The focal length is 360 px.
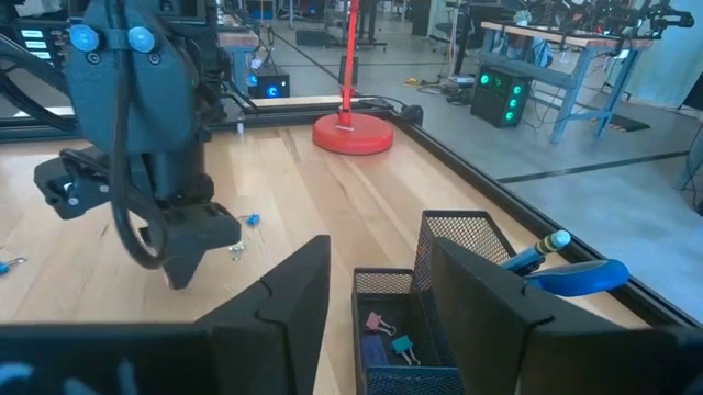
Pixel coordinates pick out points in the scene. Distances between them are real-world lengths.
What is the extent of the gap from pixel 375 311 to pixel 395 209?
179 mm

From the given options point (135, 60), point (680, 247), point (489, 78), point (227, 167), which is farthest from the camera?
point (489, 78)

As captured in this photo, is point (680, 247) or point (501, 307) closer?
point (501, 307)

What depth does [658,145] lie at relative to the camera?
3324mm

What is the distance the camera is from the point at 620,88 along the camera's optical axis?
10.358 ft

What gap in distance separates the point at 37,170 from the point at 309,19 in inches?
209.53

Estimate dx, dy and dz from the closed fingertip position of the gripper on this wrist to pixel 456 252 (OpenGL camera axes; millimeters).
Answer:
(16, 4, 17)

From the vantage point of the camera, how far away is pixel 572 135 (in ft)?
11.196

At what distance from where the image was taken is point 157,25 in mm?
190

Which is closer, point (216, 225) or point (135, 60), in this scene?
point (135, 60)

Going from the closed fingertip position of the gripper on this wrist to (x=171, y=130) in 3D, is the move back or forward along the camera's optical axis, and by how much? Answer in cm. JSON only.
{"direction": "forward", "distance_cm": 9.7}

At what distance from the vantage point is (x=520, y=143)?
3.126m

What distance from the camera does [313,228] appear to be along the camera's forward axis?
423mm

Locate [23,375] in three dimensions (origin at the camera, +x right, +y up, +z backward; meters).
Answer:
(-0.033, -0.019, -0.036)

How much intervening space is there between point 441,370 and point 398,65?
530.4cm

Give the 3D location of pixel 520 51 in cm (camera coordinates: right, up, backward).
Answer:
(166.3, 142.3, -350.6)

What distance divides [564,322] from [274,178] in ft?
1.609

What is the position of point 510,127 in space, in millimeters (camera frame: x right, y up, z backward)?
(1537, 652, -3456)

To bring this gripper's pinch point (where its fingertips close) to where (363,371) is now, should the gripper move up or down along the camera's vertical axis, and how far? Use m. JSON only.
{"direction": "down", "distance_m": 0.093}

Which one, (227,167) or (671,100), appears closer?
(227,167)

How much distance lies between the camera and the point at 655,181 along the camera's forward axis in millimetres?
2651

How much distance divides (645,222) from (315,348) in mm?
2732

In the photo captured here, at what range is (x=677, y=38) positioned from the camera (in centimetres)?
347.5

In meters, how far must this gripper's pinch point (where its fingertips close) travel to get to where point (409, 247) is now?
0.302

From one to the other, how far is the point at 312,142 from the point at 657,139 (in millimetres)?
4162

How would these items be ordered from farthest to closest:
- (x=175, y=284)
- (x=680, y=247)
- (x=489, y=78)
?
1. (x=489, y=78)
2. (x=680, y=247)
3. (x=175, y=284)

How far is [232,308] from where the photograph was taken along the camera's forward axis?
6.2 cm
